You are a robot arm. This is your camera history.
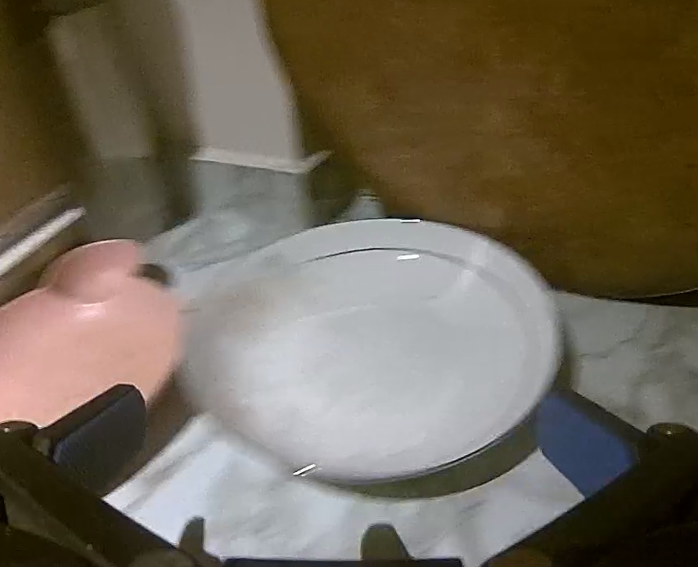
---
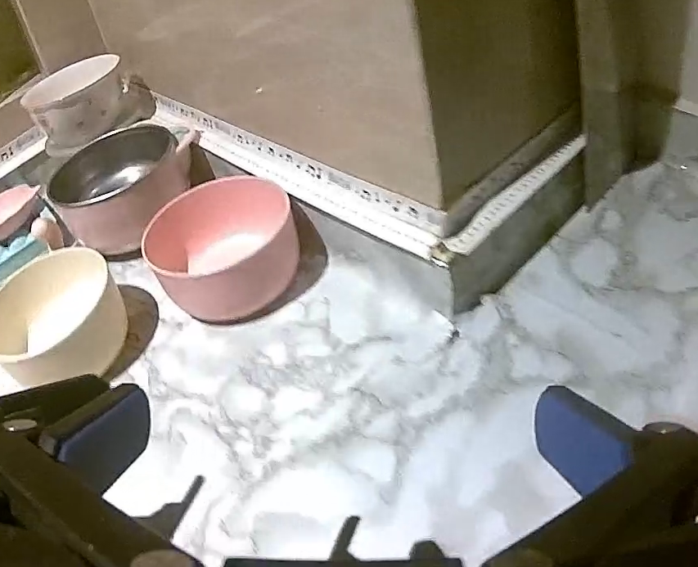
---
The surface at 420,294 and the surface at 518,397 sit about 9.5 cm from each other.
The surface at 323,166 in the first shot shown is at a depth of 44.9 cm.
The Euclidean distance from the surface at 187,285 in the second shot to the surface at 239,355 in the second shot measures 5.8 cm.
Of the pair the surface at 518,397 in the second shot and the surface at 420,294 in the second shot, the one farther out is the surface at 420,294 in the second shot.
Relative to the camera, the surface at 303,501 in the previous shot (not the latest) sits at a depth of 27.4 cm.
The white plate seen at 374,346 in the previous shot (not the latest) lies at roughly 35.7 cm from the camera.
